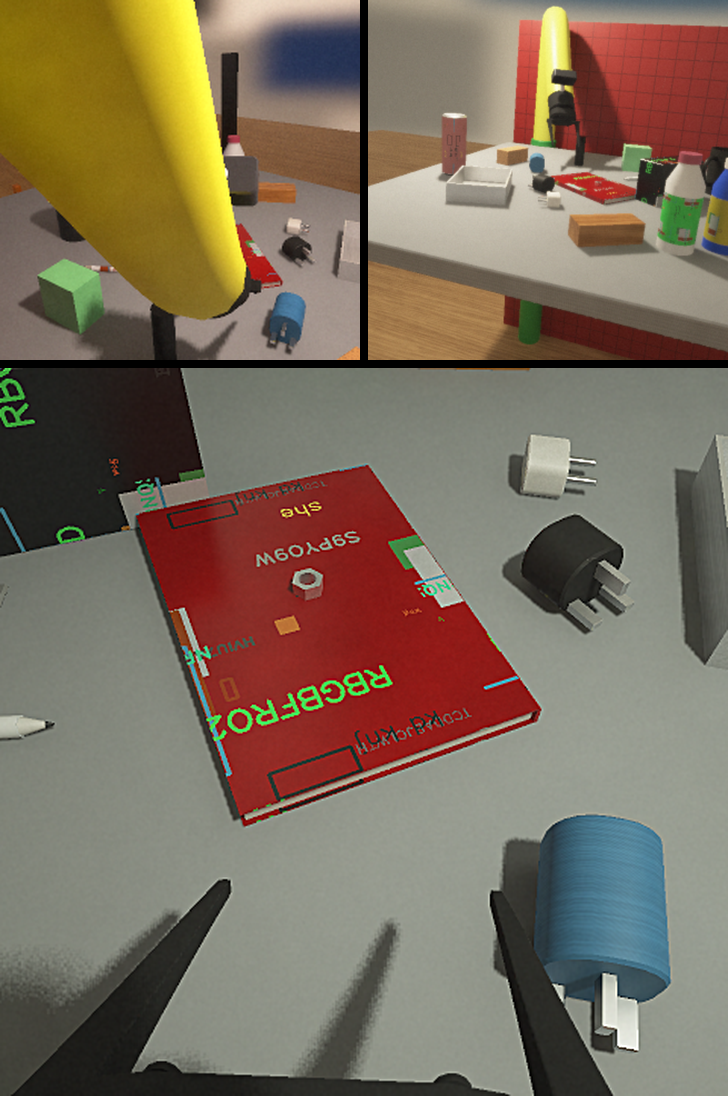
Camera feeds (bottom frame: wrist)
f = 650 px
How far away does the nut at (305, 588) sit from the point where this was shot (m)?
Approx. 0.298 m
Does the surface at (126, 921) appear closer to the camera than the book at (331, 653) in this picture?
Yes
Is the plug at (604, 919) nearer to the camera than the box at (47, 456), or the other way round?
The plug
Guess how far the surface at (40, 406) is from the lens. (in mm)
Approx. 288 mm
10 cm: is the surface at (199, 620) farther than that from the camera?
Yes
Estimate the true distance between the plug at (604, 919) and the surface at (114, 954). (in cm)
Approx. 15.6 cm
